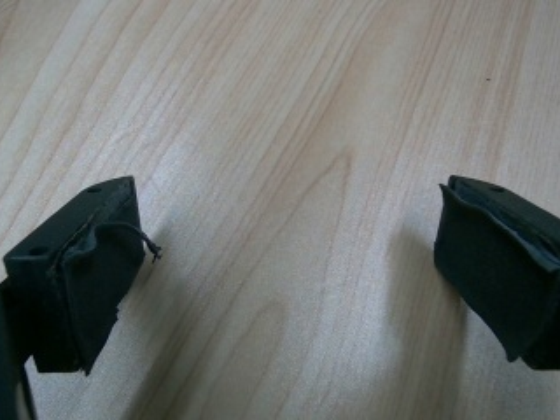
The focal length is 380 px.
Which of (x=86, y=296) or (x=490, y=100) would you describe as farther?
(x=490, y=100)

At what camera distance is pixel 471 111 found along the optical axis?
0.124 m

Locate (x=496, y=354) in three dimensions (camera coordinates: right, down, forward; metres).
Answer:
(0.052, 0.035, 0.093)

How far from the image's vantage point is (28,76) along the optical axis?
0.122 metres

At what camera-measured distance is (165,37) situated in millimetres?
132

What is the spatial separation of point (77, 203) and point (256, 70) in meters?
0.076

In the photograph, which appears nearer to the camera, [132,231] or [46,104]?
[132,231]

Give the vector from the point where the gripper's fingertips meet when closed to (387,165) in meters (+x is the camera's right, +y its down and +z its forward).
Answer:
(0.027, -0.015, 0.002)

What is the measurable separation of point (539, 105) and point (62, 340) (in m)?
0.147

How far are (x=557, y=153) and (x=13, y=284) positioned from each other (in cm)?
14.3

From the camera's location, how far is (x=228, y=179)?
0.110 meters

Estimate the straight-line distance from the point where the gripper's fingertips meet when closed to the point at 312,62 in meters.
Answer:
0.055

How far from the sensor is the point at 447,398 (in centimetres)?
8.8

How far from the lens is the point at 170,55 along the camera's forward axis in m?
0.129

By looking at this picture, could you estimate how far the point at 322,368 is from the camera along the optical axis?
9.0cm

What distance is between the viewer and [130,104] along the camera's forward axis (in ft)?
0.391

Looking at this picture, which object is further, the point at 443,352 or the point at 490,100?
the point at 490,100

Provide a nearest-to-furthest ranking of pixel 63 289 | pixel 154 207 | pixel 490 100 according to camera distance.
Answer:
1. pixel 63 289
2. pixel 154 207
3. pixel 490 100

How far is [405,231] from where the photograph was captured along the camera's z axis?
10.5 centimetres

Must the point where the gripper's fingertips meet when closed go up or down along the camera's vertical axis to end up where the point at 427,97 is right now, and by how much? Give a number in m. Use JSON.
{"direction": "up", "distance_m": 0.039}

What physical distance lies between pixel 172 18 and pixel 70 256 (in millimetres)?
108

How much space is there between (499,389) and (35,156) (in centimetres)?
13.8

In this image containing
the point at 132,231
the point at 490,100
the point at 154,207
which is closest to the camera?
the point at 132,231

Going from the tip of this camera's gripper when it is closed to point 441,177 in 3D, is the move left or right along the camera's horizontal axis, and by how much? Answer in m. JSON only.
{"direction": "right", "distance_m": 0.042}

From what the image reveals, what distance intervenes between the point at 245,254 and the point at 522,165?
0.283 feet

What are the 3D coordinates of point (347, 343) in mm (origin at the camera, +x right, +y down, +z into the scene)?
(16, 32, 92)

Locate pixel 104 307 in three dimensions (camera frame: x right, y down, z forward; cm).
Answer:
(-3.4, 1.9, 7.1)
